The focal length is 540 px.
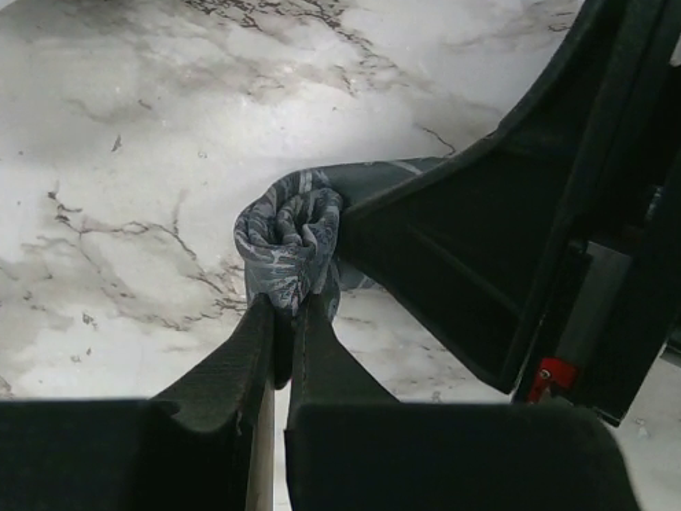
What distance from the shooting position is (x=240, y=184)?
204mm

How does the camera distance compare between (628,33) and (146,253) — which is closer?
(628,33)

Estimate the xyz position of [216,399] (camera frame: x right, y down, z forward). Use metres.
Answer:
(-0.018, 0.021, 0.078)

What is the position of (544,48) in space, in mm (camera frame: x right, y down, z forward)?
(70, -71, 184)

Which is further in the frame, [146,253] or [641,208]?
[146,253]

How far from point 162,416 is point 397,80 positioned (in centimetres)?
17.1

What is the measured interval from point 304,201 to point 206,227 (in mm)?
52

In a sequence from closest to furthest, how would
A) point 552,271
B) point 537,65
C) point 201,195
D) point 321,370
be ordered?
point 321,370
point 552,271
point 537,65
point 201,195

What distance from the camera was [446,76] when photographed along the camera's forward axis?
0.189 m

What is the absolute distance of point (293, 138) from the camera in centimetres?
19.8

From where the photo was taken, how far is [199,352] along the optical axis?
22.2 centimetres

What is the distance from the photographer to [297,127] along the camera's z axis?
0.197m

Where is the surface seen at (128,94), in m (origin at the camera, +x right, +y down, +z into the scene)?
(-0.081, -0.061, 0.199)

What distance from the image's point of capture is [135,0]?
191 mm

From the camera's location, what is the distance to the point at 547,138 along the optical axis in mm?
117

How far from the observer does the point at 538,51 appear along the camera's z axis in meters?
0.184

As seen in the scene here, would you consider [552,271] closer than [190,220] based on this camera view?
Yes

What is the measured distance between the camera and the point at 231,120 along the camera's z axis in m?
0.198

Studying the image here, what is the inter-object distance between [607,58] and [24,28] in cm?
20.1

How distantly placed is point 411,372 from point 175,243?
0.351 feet

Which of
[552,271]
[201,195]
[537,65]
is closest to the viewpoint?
[552,271]

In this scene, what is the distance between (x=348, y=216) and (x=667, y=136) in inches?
3.89

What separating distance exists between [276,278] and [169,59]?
0.351 ft
